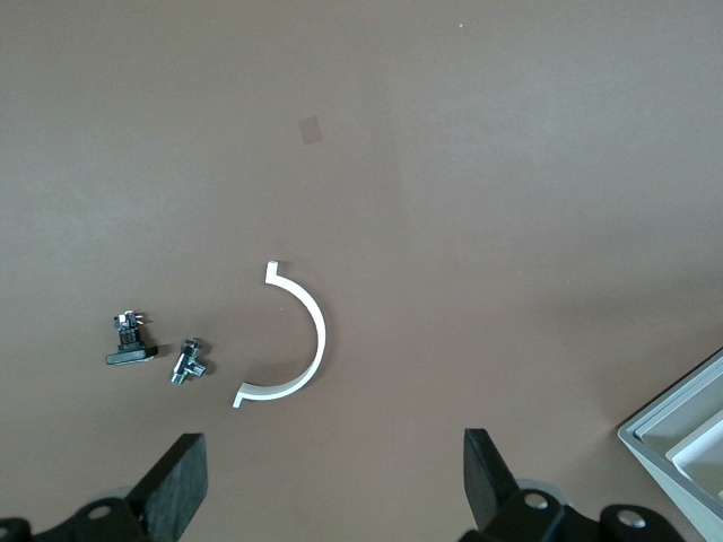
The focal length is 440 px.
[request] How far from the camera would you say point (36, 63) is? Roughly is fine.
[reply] 20 inches
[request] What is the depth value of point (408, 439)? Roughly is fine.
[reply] 23 inches
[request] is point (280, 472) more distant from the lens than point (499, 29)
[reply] Yes
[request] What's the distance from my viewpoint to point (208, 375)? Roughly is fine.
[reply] 23 inches
